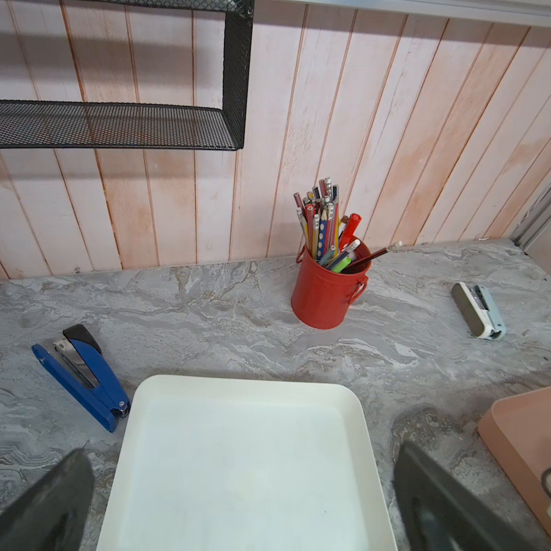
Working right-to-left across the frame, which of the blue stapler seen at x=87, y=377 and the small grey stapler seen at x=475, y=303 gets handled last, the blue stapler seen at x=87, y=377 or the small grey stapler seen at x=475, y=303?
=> The blue stapler
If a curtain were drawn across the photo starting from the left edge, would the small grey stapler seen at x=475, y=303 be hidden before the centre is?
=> No
